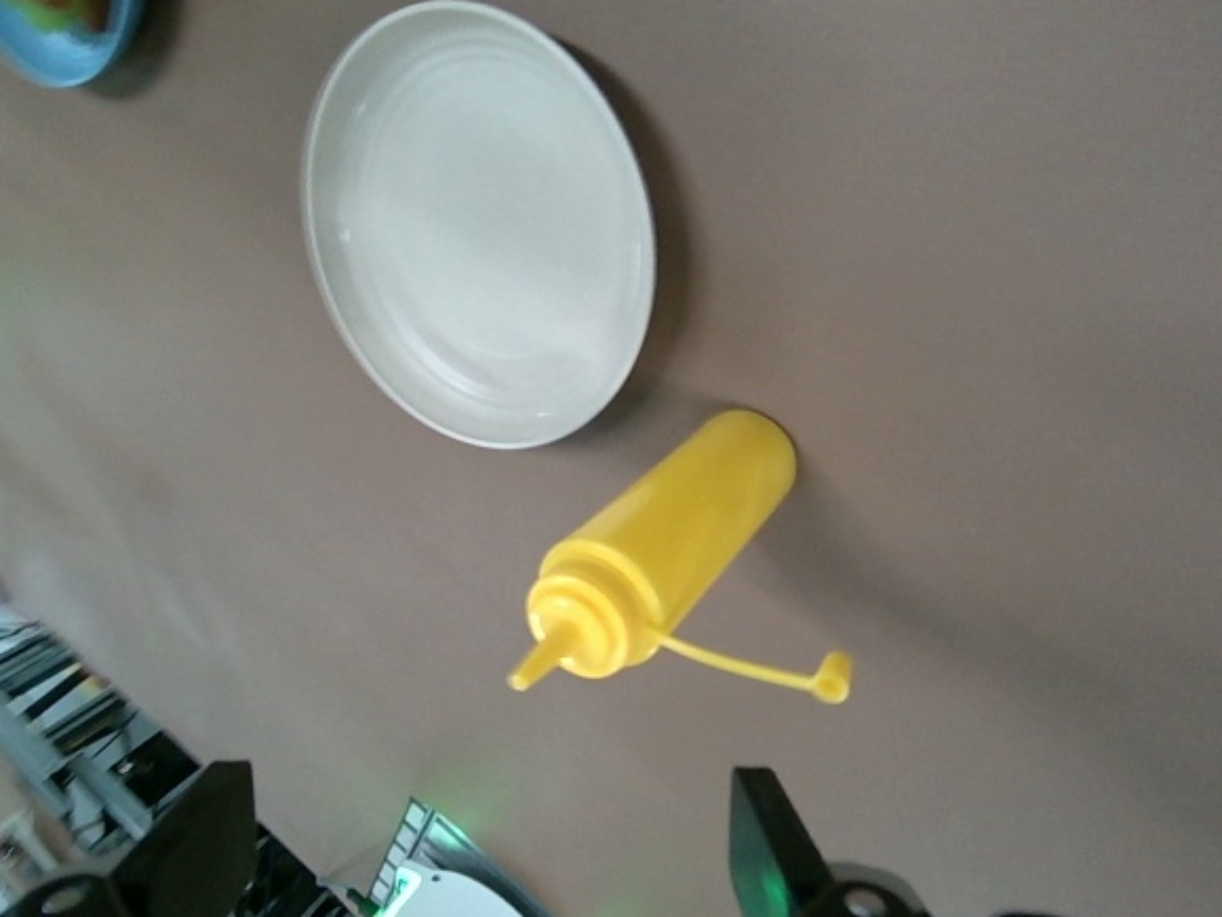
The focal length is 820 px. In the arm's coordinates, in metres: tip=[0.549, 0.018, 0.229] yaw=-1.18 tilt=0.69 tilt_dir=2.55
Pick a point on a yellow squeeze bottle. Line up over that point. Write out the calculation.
Yellow squeeze bottle: pixel (612, 599)
Going straight down, the gripper lands at: (837, 416)
Offset right in the picture ≈ -0.020 m
Offset up in the picture ≈ -0.010 m
Picture right, in the arm's axes = (cos(yaw), sin(yaw)) = (cos(-1.18), sin(-1.18)) = (0.381, -0.925)
Picture up, in the arm's axes = (-sin(yaw), cos(yaw)) = (0.925, 0.381)
Move = offset right × picture right + offset up × picture up = -0.020 × (0.381, -0.925) + (-0.010) × (0.925, 0.381) = (-0.017, 0.015) m
New position = tip + move = (0.549, 0.018) + (-0.017, 0.015) = (0.532, 0.033) m
Distance to move = √((-0.017)² + 0.015²) = 0.023 m
Lined up before the move (within 0.02 m)? 0.023 ≥ 0.02, so no
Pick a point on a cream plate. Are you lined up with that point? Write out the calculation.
Cream plate: pixel (479, 230)
Going straight down, the gripper lands at: (837, 416)
Offset right in the picture ≈ -0.177 m
Offset up in the picture ≈ 0.060 m
Picture right, in the arm's axes = (cos(yaw), sin(yaw)) = (cos(-1.18), sin(-1.18)) = (0.381, -0.925)
Picture up, in the arm's axes = (-sin(yaw), cos(yaw)) = (0.925, 0.381)
Move = offset right × picture right + offset up × picture up = -0.177 × (0.381, -0.925) + 0.060 × (0.925, 0.381) = (-0.012, 0.187) m
New position = tip + move = (0.549, 0.018) + (-0.012, 0.187) = (0.537, 0.205) m
Distance to move = √((-0.012)² + 0.187²) = 0.187 m
Lined up (within 0.02 m)? 0.187 ≥ 0.02, so no
